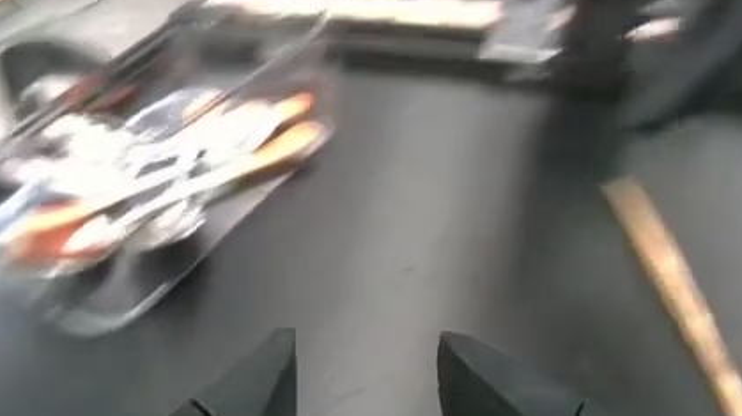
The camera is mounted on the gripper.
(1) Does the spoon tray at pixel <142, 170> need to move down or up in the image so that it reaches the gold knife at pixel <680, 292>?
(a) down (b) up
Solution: (a)
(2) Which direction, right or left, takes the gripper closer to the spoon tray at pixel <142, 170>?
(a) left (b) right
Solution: (a)
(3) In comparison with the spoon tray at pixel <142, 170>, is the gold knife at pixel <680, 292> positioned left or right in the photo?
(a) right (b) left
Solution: (a)
